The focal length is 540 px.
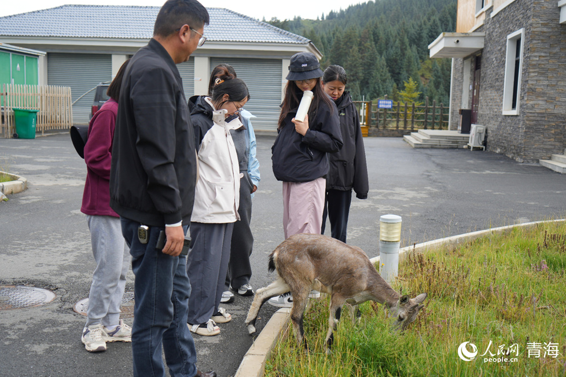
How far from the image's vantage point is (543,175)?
13.9 m

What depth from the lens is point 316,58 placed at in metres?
4.34

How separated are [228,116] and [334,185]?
1.34 meters

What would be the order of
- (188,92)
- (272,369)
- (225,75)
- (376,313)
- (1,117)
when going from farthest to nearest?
(188,92) → (1,117) → (225,75) → (376,313) → (272,369)

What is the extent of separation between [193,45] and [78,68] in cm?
2873

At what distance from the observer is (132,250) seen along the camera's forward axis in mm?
2725

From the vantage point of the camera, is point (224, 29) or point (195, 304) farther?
point (224, 29)

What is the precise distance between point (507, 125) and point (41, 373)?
1817cm

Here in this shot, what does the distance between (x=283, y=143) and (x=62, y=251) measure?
10.9 feet

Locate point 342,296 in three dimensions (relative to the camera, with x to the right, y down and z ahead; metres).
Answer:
(0.41, 0.73, 3.70)

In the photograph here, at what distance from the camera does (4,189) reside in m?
9.38

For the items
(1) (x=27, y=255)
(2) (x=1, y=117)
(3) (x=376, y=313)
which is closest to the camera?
(3) (x=376, y=313)

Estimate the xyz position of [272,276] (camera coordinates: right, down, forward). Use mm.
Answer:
(-111, 915, 5652)

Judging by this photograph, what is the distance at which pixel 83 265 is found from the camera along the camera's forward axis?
583 cm

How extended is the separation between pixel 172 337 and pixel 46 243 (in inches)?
165

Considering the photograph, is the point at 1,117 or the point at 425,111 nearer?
the point at 1,117

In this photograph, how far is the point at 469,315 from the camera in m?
4.13

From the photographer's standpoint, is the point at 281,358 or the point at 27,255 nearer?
the point at 281,358

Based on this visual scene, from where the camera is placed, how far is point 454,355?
337 centimetres

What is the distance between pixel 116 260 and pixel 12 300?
1.57 meters

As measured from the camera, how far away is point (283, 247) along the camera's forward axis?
3861 millimetres

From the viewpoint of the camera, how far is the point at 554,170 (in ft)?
48.7

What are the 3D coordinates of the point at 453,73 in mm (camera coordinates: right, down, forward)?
(9653, -6490, 30759)
